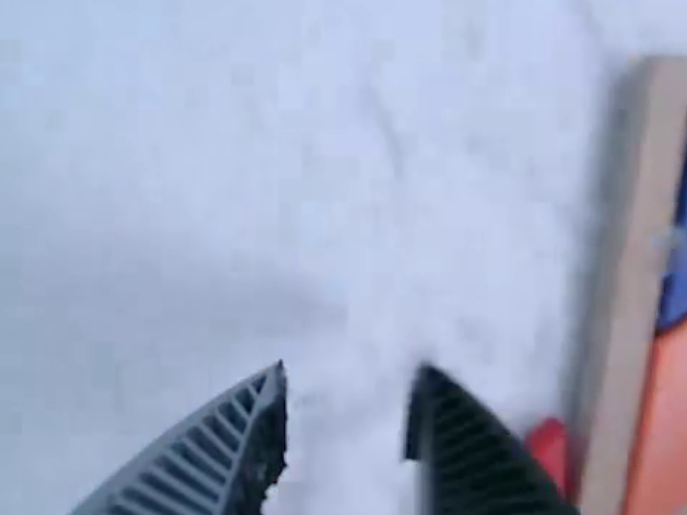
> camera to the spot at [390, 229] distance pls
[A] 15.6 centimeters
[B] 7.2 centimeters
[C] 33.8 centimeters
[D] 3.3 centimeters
A
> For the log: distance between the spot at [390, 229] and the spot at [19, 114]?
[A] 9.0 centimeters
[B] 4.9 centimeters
A
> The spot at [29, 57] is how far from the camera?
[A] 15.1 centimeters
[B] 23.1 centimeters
A
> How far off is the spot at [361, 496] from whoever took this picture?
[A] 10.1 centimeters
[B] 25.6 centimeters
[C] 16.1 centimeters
C
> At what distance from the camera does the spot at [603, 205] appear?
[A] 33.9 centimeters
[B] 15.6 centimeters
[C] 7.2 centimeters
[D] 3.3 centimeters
B
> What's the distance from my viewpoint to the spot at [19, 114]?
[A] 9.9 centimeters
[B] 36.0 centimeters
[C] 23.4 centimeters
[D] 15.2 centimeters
D
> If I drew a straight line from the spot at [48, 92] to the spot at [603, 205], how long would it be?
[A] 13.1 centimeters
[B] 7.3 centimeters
A
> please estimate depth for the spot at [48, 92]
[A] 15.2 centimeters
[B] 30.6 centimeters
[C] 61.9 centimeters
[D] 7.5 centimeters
A
